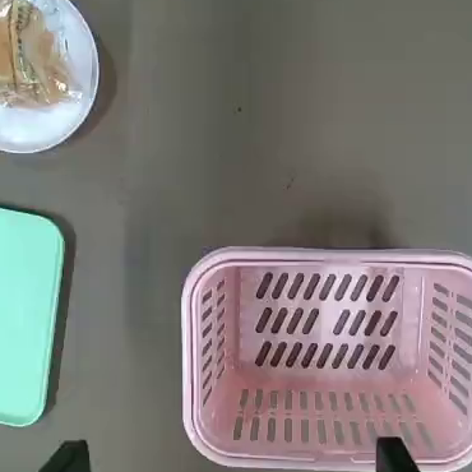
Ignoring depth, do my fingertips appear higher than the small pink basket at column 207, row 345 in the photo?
no
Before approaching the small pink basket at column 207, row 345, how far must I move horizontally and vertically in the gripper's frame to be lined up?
0.05 meters to the left, 0.06 meters down
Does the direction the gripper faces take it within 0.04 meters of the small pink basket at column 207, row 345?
no
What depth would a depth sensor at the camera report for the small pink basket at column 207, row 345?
about 0.48 meters
